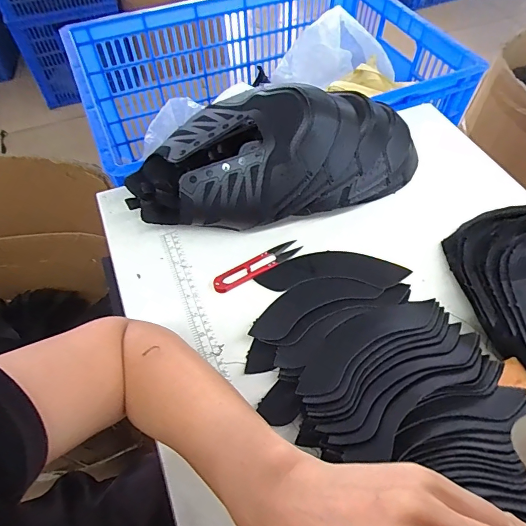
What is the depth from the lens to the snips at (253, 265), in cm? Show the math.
Opposite edges: (215, 291), (301, 246)
Actual size parallel to the image plane ≈ 11.6 cm
Size in the image = √((301 - 215)² + (291 - 246)²) = 97 px
Focal length ≈ 400 px
Distance from the camera = focal length × actual size / size in the image = 400 × 11.6 / 97 = 47.8 cm
